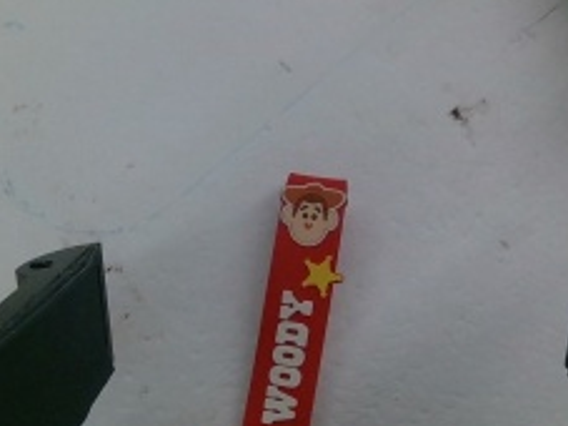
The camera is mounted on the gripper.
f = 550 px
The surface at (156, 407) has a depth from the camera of 5 in.
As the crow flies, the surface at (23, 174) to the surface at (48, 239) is 1 in.
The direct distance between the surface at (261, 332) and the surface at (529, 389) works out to 3 in.
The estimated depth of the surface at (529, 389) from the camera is 5 in.
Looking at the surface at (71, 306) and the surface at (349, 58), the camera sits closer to the surface at (71, 306).
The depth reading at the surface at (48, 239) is 6 in.
